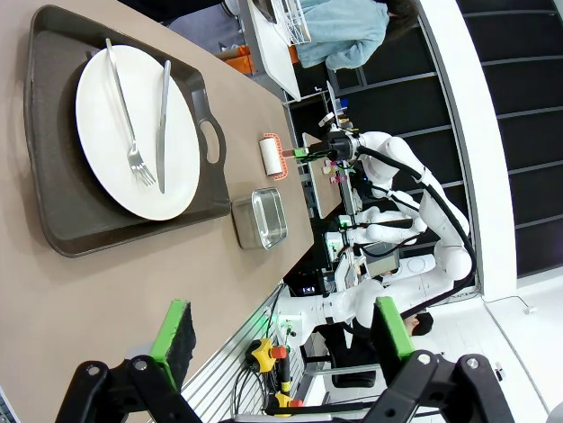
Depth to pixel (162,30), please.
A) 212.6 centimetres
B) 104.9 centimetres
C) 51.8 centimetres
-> C) 51.8 centimetres
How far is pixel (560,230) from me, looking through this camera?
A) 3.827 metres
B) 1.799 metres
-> A) 3.827 metres
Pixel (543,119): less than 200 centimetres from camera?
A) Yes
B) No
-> B) No
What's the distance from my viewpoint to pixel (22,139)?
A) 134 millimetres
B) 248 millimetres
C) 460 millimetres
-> B) 248 millimetres
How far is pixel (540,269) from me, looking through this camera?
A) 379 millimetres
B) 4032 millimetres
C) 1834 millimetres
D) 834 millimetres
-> B) 4032 millimetres
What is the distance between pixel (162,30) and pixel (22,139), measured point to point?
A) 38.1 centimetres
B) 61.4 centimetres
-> A) 38.1 centimetres
